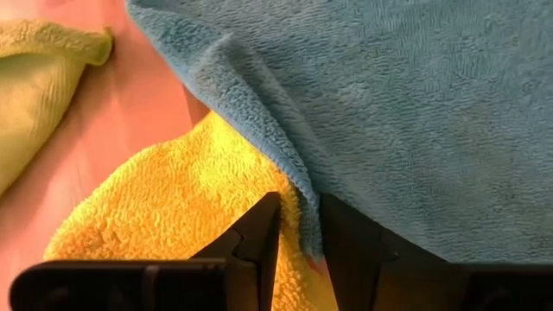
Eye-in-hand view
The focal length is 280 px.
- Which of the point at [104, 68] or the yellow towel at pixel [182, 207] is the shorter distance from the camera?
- Comparing the point at [104, 68] and the yellow towel at pixel [182, 207], the smaller distance from the camera belongs to the yellow towel at pixel [182, 207].
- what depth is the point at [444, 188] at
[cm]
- Looking through the camera, the point at [444, 188] is about 15.4cm away.
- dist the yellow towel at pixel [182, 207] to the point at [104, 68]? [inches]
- The direct distance between the yellow towel at pixel [182, 207] and the point at [104, 68] works out to 4.7in.
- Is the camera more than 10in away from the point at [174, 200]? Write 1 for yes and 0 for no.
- 0
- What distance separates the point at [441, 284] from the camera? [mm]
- The point at [441, 284] is at a depth of 39mm.
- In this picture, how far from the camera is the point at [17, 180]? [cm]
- From where the picture was taken, the point at [17, 180] is about 18.1cm away.
